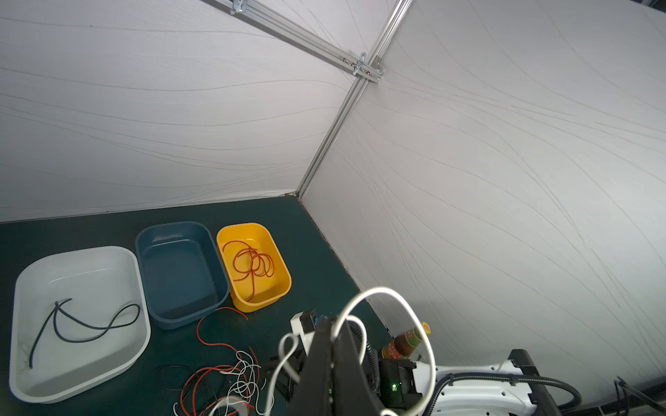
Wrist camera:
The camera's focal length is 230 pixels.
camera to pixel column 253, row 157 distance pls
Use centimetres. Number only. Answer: 80.8
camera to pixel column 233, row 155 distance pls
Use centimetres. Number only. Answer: 75.5
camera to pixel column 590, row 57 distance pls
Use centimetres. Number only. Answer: 48.4
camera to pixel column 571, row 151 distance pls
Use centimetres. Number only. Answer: 51.3
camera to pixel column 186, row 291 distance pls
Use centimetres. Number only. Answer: 58.2
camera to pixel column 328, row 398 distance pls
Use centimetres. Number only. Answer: 6.3
